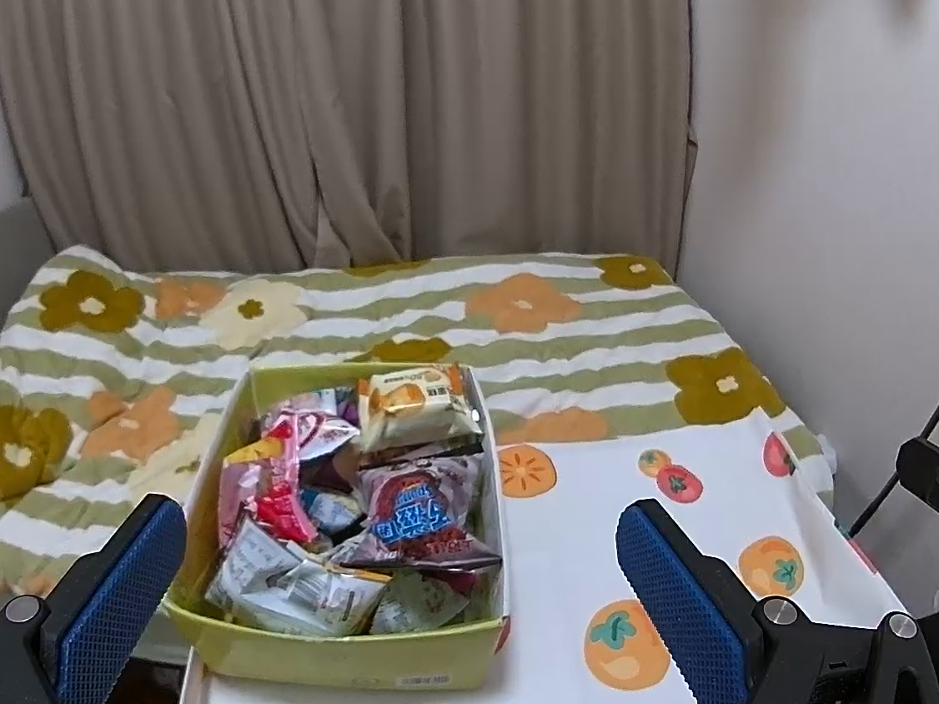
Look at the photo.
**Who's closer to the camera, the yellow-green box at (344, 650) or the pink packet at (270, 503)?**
The yellow-green box is nearer.

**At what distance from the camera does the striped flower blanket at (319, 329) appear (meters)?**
Its depth is about 1.361 m.

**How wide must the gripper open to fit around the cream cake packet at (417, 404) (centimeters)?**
My estimate is 11.4 cm.

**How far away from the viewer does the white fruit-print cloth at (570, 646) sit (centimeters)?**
It's about 42.4 cm away.

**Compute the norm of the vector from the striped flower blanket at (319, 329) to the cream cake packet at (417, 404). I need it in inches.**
Somewhere around 34.9 in.

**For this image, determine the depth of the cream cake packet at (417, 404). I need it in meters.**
About 0.518 m from the camera.

